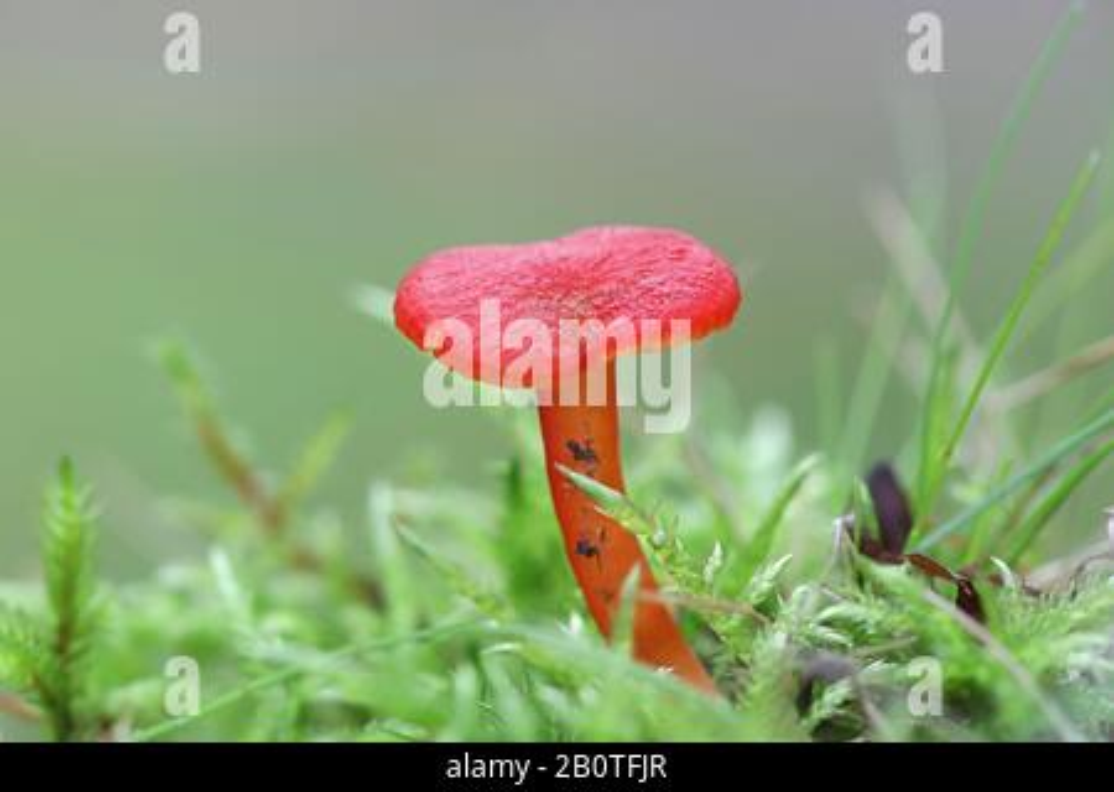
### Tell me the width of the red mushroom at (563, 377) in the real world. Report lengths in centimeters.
2.4 cm

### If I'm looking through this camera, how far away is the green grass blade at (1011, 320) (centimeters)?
16.2 cm

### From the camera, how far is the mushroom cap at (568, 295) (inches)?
6.4 in

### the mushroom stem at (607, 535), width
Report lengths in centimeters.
0.6 cm

